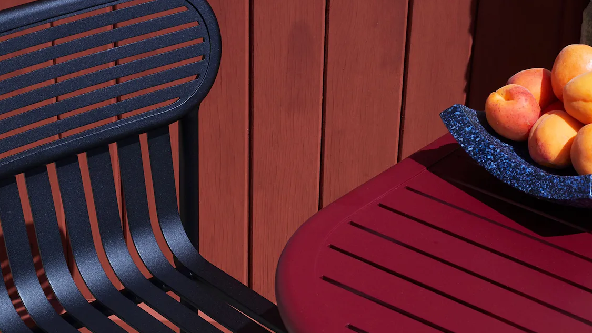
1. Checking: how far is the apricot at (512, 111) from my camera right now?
about 1.4 m
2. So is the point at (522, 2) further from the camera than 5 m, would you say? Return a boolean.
false
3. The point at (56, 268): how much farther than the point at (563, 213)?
about 0.3 m
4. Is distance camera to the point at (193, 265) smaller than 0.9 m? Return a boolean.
false
